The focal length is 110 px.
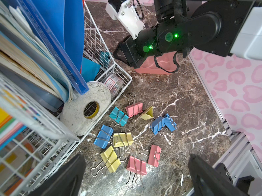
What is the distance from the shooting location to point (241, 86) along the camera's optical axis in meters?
0.454

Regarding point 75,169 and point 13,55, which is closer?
point 75,169

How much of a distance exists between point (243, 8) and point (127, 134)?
1.011ft

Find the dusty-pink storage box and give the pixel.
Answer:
[153,67]

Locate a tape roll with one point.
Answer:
(87,108)

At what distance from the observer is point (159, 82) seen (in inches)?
16.46

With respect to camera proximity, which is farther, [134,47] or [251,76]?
[251,76]

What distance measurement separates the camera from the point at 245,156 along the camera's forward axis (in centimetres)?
44.3

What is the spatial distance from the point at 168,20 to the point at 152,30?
3.3 centimetres

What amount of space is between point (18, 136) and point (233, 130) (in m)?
0.751

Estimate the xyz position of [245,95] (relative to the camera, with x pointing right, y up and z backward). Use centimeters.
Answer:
(49.7, 1.0, -45.1)

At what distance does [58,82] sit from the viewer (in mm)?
209

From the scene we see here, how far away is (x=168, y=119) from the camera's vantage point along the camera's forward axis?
1.205ft

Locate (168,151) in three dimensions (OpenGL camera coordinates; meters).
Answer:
(0.122, -0.163, -0.348)

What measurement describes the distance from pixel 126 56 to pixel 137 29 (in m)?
0.056

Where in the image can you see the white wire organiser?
(112, 67)

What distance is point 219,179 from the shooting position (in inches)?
2.55

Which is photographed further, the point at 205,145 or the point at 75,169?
the point at 205,145

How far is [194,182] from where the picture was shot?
0.292 feet

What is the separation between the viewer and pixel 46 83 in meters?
0.178
